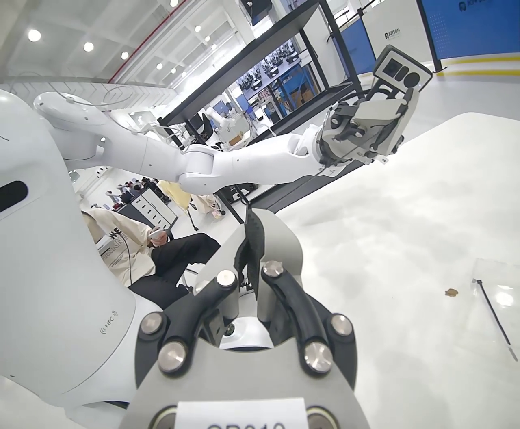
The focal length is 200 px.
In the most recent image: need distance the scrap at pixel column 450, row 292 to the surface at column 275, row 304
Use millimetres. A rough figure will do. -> 292mm.
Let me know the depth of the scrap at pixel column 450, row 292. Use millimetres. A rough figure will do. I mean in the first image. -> 229mm.
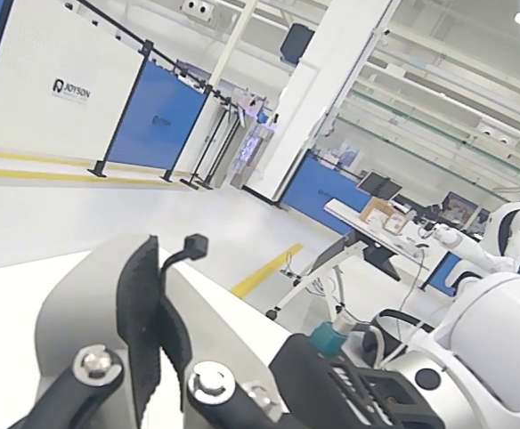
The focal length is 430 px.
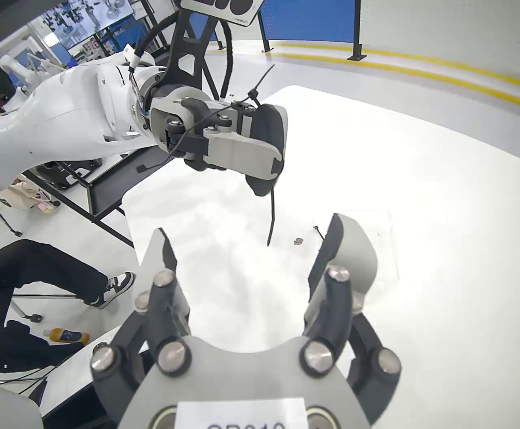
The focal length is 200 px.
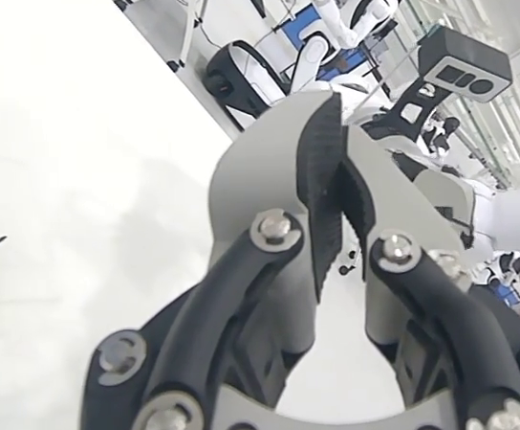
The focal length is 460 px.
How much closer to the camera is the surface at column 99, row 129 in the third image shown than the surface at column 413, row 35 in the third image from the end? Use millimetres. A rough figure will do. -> 5642mm.
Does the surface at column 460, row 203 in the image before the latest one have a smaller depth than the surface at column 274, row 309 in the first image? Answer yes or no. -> No.
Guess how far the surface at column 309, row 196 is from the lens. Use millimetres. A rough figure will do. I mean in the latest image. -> 108mm.
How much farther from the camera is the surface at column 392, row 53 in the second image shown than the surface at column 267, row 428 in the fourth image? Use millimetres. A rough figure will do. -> 5967mm.
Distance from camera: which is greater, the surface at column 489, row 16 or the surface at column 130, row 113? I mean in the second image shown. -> The surface at column 489, row 16.
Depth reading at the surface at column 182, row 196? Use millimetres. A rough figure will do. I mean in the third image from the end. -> 4263mm.
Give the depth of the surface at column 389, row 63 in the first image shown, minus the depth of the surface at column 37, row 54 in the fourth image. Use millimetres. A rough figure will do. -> -227mm.
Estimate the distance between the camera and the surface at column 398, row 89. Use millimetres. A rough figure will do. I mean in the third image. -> 1240mm.
